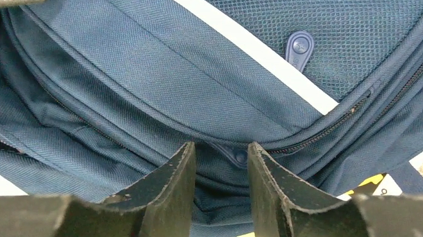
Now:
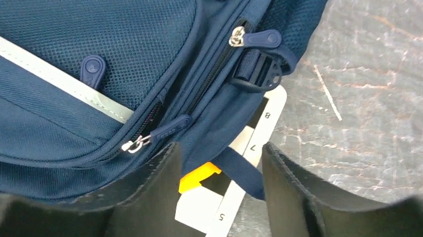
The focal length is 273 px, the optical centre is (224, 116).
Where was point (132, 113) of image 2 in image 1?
[336, 105]
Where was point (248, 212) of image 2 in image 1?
hidden
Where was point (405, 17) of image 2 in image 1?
out of view
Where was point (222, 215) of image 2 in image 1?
hidden
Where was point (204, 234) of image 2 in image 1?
out of view
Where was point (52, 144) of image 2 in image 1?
[239, 125]
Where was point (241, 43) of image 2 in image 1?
out of view
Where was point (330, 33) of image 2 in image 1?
out of view
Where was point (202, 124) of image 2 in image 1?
[399, 128]
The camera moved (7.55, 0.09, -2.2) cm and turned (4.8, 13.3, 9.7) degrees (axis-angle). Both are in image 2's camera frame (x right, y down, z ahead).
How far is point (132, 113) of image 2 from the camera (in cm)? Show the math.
In image 1: (336, 105)
Lens distortion: small
Corrected for the turn = (336, 105) rotated by (-4.8, -13.3, -9.7) degrees = (266, 115)
Parallax in x = 266 - 132 = 134 px
Pixels from centre = 266 - 224 = 42 px
Depth = (focal length * move right - pixels from centre * move ahead) / parallax = (273 * 7.55 - 42 * (-2.2)) / 134 = (2061.15 - (-92.4)) / 134 = 2153.55 / 134 = 16.1 cm
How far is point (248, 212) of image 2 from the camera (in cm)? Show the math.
In image 1: hidden, so can't triangulate
Depth by eye ~ 26.7 cm
